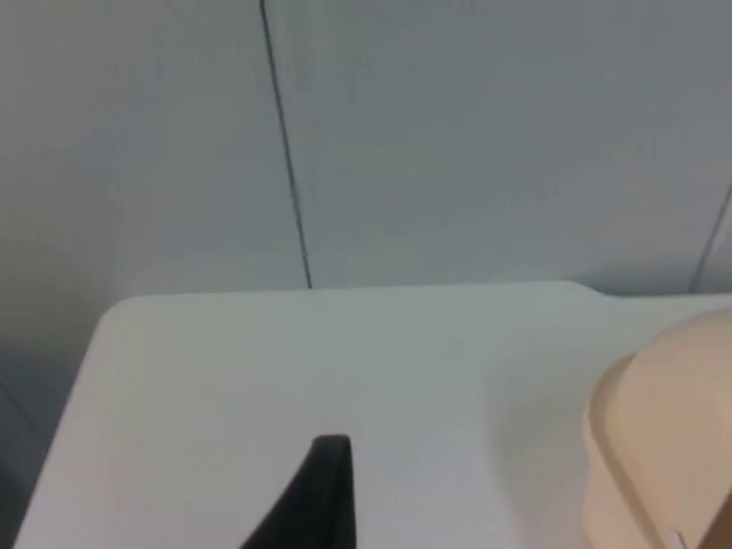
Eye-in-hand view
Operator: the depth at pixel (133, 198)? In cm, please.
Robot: 65 centimetres
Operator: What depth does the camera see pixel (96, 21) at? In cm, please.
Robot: 53 centimetres
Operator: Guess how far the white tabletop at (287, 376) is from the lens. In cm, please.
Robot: 66 centimetres
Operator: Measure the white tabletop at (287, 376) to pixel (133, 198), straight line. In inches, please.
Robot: 9 inches
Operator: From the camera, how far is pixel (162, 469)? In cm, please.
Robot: 59 centimetres
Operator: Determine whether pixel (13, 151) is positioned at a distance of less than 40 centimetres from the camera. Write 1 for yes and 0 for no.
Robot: 0
